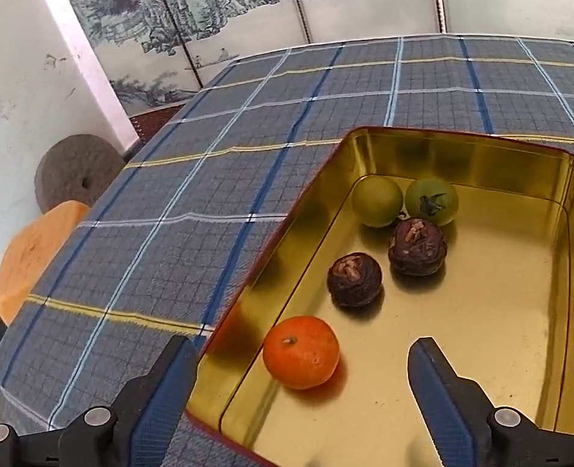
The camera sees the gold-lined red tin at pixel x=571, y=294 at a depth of 17.4 centimeters.
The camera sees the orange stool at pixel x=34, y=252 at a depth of 74.1 centimeters.
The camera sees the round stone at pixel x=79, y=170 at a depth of 144.4 centimeters.
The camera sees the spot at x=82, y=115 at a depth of 150.9 centimeters.
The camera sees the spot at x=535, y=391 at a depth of 15.0 centimeters.
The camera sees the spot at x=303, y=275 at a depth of 25.3 centimeters.
